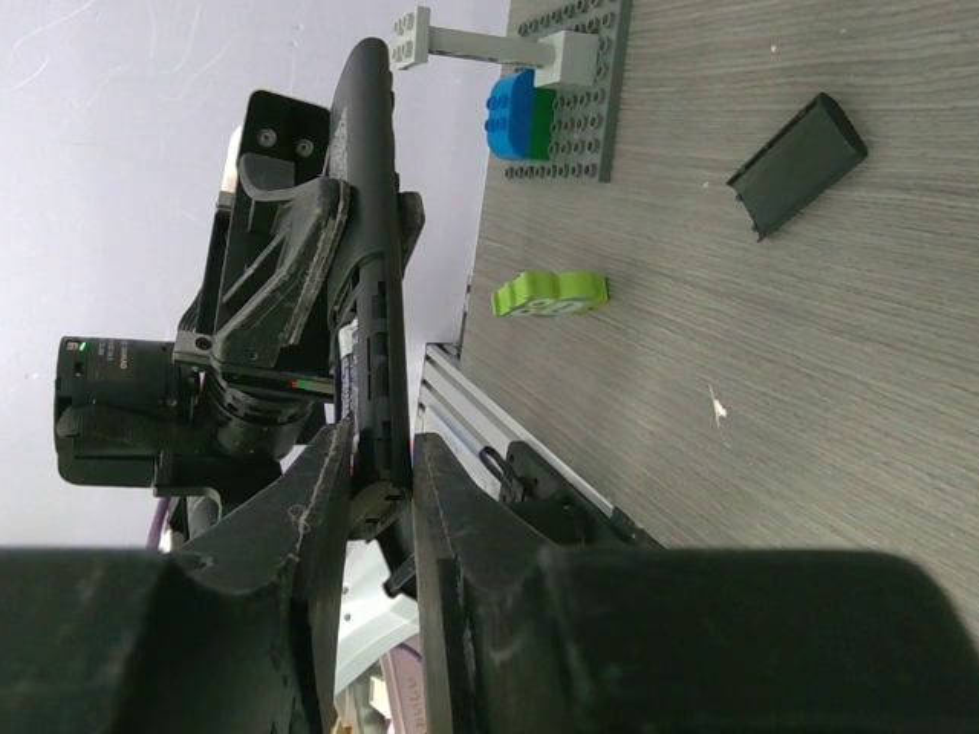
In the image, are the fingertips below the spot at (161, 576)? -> No.
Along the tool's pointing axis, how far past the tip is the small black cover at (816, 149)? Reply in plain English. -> The forward offset of the small black cover at (816, 149) from the gripper's fingertips along the gripper's axis is 19.0cm.
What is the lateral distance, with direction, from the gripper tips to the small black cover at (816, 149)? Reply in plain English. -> The lateral shift required before the jaws line up with the small black cover at (816, 149) is 19.8cm right.
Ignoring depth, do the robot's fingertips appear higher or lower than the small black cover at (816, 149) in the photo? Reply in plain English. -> In the photo, the robot's fingertips appear lower than the small black cover at (816, 149).
